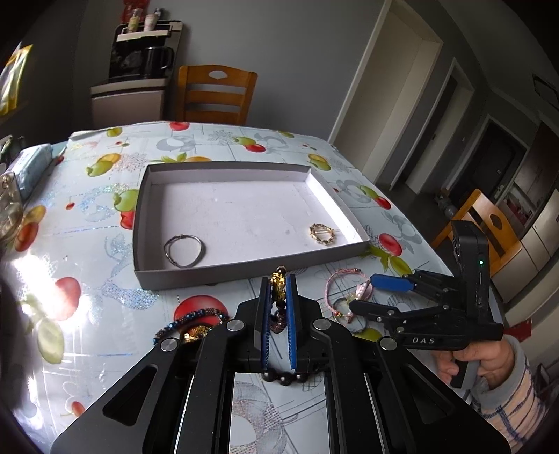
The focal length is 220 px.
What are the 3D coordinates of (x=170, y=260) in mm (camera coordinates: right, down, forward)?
(-121, 32, 215)

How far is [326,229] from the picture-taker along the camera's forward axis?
1.075ft

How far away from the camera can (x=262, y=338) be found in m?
0.076

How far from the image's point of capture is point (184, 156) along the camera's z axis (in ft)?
1.250

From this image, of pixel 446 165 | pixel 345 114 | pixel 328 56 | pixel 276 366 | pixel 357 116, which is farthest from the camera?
pixel 446 165

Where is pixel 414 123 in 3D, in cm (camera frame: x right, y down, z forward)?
(151.3, -120.4, 185.4)

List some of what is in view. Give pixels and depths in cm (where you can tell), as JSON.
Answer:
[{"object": "gold hair clip", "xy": [322, 233], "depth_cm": 31.6}, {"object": "grey tray", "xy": [245, 271], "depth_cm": 21.9}, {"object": "gold charm", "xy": [278, 282], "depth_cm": 12.4}, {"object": "silver bangle", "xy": [184, 250]}, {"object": "coffee machine", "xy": [143, 59]}, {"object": "wooden chair", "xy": [215, 94], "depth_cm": 94.3}]

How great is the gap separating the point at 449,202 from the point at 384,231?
3683 mm

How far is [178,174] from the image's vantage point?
303 millimetres

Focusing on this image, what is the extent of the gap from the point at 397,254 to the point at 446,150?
131.47 inches

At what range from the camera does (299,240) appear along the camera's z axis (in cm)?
30.1

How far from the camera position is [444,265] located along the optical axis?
1.196 ft

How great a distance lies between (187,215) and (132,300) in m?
0.138

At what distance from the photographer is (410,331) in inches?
5.77

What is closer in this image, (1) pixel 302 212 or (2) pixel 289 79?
(1) pixel 302 212

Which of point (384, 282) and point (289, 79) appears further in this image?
point (289, 79)

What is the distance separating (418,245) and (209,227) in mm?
409

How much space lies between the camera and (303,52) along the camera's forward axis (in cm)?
108.4
